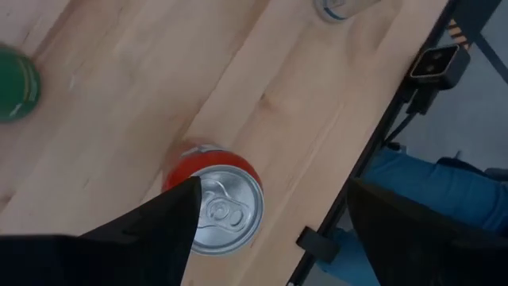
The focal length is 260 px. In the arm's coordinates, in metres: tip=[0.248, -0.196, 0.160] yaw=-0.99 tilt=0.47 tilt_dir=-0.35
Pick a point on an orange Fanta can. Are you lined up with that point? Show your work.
Orange Fanta can: at (218, 202)
Going straight down, the gripper lands at: (243, 172)
Offset right in the image: about -0.016 m
Offset up in the image: about -0.015 m
Image right, in the arm's axes = (cos(yaw), sin(yaw)) = (cos(-0.99), sin(-0.99)) = (0.549, -0.836)
Image up, in the arm's axes = (-sin(yaw), cos(yaw)) = (0.836, 0.549)
Move = offset right * image right + offset up * image up = -0.016 * (0.549, -0.836) + (-0.015) * (0.836, 0.549) = (-0.021, 0.005) m
Target = tip + move = (0.248, -0.196) + (-0.021, 0.005) = (0.227, -0.191) m
Distance to move = sqrt((-0.021)^2 + 0.005^2) = 0.022 m
Lined up (within 0.02 m)? 0.022 >= 0.02, so no
